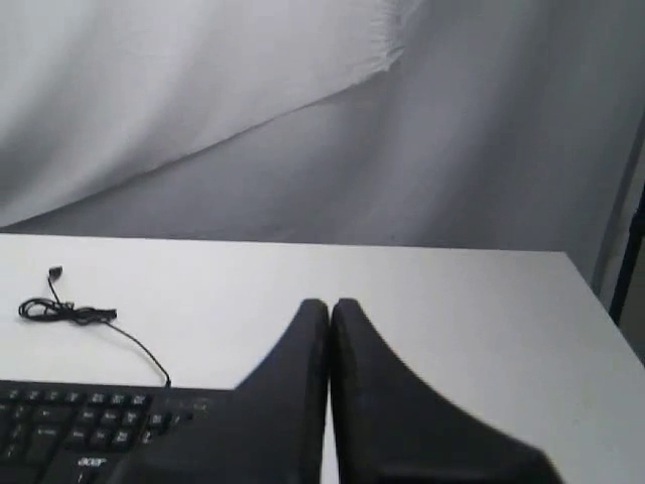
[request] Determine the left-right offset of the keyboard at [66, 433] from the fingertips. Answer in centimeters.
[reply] Left 21.9 centimetres
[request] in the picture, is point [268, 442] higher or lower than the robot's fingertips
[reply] Lower
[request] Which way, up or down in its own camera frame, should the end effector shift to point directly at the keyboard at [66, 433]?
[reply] Down
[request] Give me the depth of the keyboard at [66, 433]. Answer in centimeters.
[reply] ~43.1 centimetres
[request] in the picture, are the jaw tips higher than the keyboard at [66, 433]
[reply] Yes
